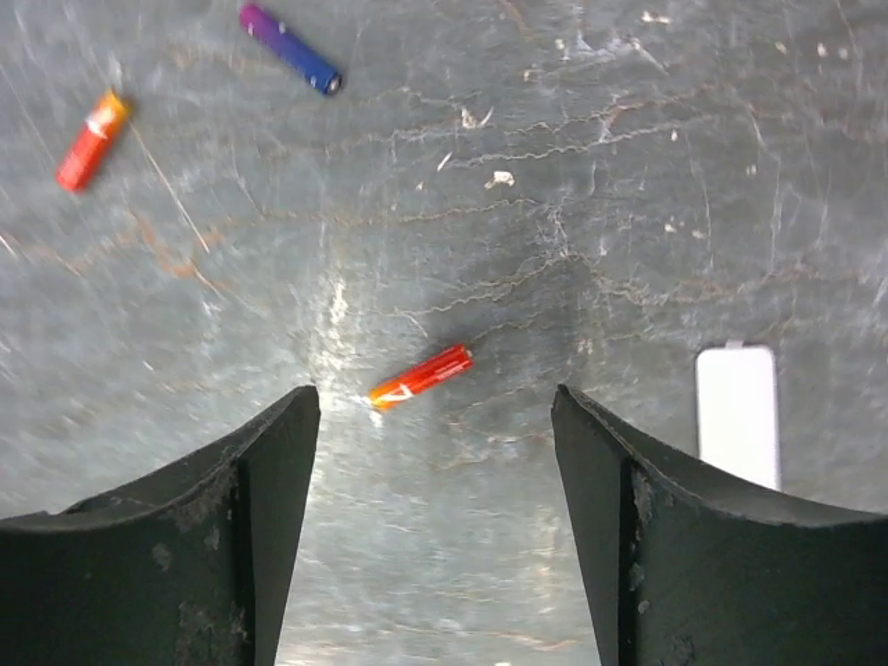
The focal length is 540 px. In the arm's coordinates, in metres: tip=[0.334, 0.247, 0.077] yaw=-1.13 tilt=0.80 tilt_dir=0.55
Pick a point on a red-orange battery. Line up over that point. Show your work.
Red-orange battery: at (451, 361)
Going straight down, the gripper lands at: (450, 367)
Gap right in the picture ≈ 0.000 m
Gap up in the picture ≈ 0.002 m
Picture right, in the arm's axes = (cos(yaw), sin(yaw)) = (cos(-1.13), sin(-1.13)) = (0.427, -0.904)
Picture up, in the arm's axes = (-sin(yaw), cos(yaw)) = (0.904, 0.427)
Move = gap right * picture right + gap up * picture up = 0.000 * (0.427, -0.904) + 0.002 * (0.904, 0.427) = (0.002, 0.001) m
Target = tip + move = (0.334, 0.247) + (0.002, 0.001) = (0.336, 0.248) m
Length of the move = sqrt(0.002^2 + 0.001^2) = 0.002 m
Lined up already (within 0.02 m)? 0.002 < 0.02, so yes
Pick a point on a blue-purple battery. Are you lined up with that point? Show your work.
Blue-purple battery: at (257, 21)
Going straight down, the gripper lands at: (450, 367)
Gap right in the picture ≈ -0.071 m
Gap up in the picture ≈ 0.129 m
Picture right, in the arm's axes = (cos(yaw), sin(yaw)) = (cos(-1.13), sin(-1.13)) = (0.427, -0.904)
Picture up, in the arm's axes = (-sin(yaw), cos(yaw)) = (0.904, 0.427)
Move = gap right * picture right + gap up * picture up = -0.071 * (0.427, -0.904) + 0.129 * (0.904, 0.427) = (0.086, 0.119) m
Target = tip + move = (0.334, 0.247) + (0.086, 0.119) = (0.420, 0.366) m
Length of the move = sqrt(0.086^2 + 0.119^2) = 0.147 m
Lined up (within 0.02 m)? 0.147 >= 0.02, so no
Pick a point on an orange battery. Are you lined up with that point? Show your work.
Orange battery: at (103, 125)
Going straight down, the gripper lands at: (450, 367)
Gap right in the picture ≈ -0.136 m
Gap up in the picture ≈ 0.095 m
Picture right, in the arm's axes = (cos(yaw), sin(yaw)) = (cos(-1.13), sin(-1.13)) = (0.427, -0.904)
Picture up, in the arm's axes = (-sin(yaw), cos(yaw)) = (0.904, 0.427)
Move = gap right * picture right + gap up * picture up = -0.136 * (0.427, -0.904) + 0.095 * (0.904, 0.427) = (0.028, 0.164) m
Target = tip + move = (0.334, 0.247) + (0.028, 0.164) = (0.362, 0.411) m
Length of the move = sqrt(0.028^2 + 0.164^2) = 0.166 m
Lined up (within 0.02 m)? 0.166 >= 0.02, so no
